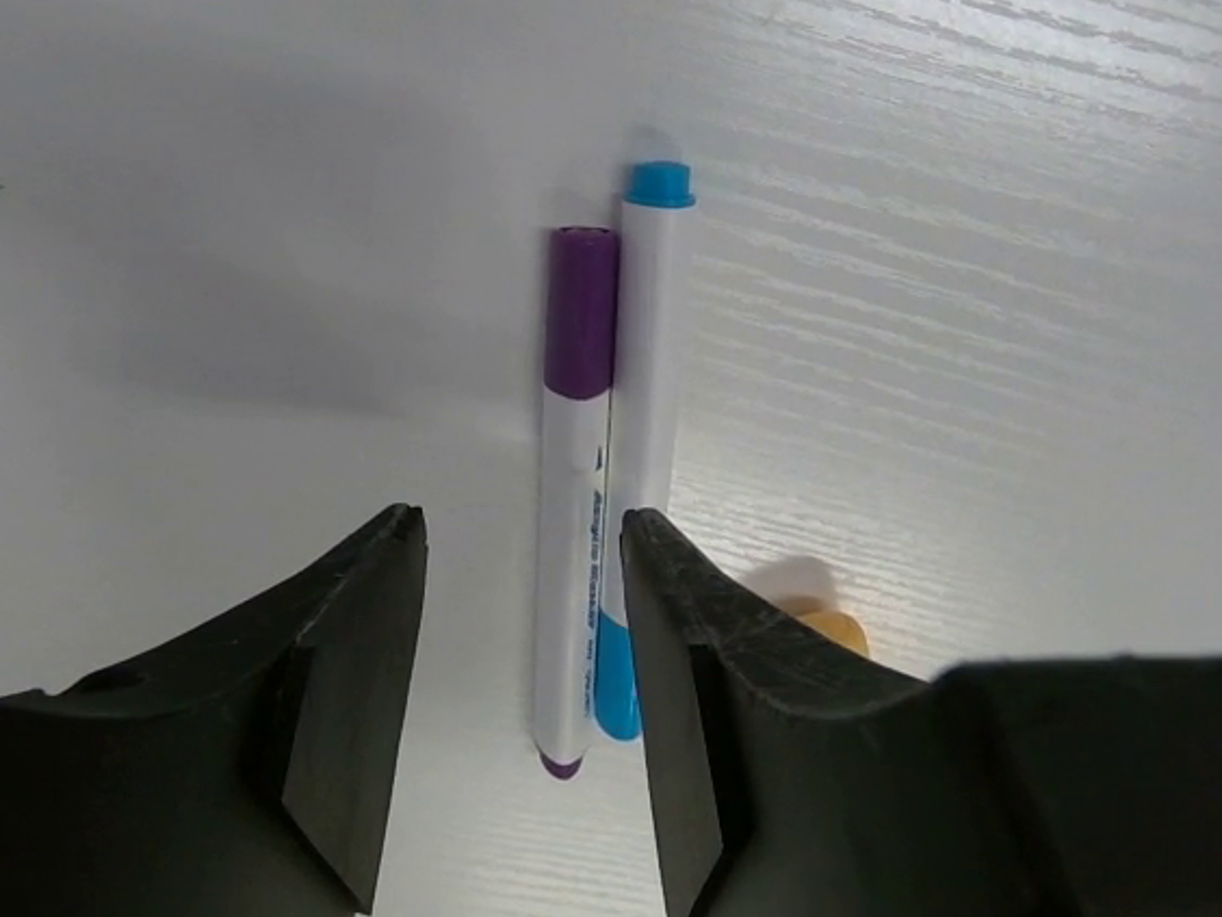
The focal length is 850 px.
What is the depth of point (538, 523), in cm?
17.5
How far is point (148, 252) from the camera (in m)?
0.156
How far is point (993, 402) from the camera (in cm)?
16.4
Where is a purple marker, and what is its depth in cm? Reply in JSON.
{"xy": [581, 293], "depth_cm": 15.1}
